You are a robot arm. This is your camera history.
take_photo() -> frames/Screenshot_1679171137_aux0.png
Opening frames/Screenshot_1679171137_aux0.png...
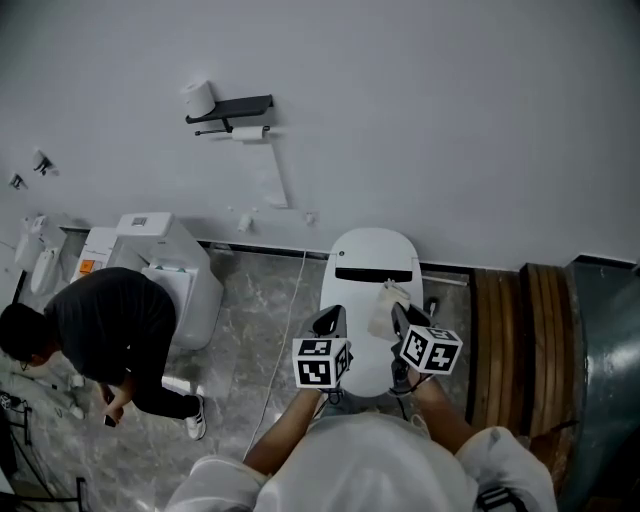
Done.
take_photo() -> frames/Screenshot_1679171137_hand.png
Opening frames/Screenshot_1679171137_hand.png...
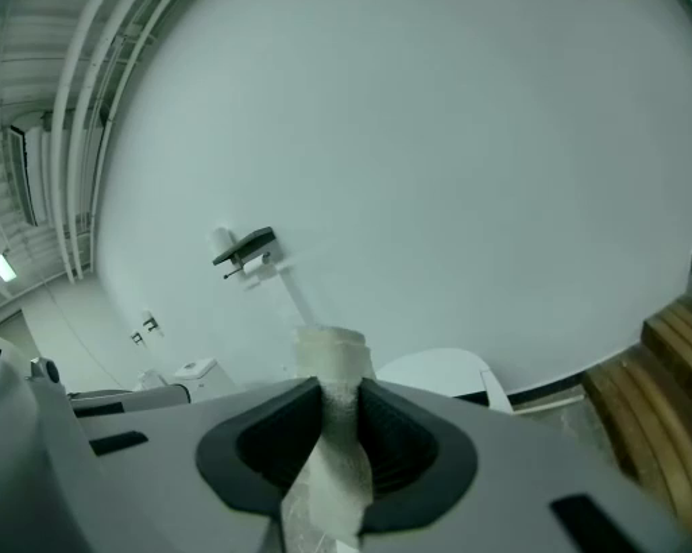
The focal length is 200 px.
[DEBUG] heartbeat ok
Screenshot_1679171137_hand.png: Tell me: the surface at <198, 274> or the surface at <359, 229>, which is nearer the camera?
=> the surface at <359, 229>
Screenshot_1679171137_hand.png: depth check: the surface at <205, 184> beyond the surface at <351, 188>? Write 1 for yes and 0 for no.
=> 1
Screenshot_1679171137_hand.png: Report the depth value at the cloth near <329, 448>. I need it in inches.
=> 3.7 inches
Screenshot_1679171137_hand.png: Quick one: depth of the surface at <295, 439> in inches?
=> 2.9 inches
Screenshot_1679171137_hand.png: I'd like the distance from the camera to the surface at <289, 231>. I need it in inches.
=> 27.3 inches
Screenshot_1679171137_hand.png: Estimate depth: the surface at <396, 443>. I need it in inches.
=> 2.7 inches
